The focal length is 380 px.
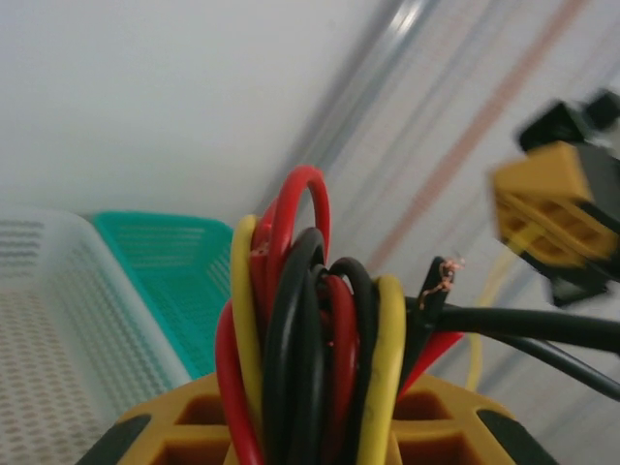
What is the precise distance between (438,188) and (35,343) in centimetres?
67.6

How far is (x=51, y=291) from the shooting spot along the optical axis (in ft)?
1.61

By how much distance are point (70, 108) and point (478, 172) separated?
664 millimetres

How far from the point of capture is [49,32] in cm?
43.9

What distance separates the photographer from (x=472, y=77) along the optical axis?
69.9 centimetres

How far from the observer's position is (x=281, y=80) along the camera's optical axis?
2.393 feet

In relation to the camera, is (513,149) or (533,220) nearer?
(533,220)

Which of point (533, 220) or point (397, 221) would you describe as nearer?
point (533, 220)

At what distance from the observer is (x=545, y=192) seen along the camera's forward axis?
17.9 cm

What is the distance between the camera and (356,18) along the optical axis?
2.478ft

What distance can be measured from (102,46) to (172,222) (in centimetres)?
27.9

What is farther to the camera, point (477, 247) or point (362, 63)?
point (362, 63)

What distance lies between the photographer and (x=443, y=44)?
72.7 cm

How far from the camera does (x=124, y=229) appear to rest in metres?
0.58

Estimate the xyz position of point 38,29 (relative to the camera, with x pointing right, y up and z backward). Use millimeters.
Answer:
(-309, 231, -431)

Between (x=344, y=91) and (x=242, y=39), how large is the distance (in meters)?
0.29

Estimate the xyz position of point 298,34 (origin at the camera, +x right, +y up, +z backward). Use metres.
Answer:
(-0.013, 0.356, -0.684)
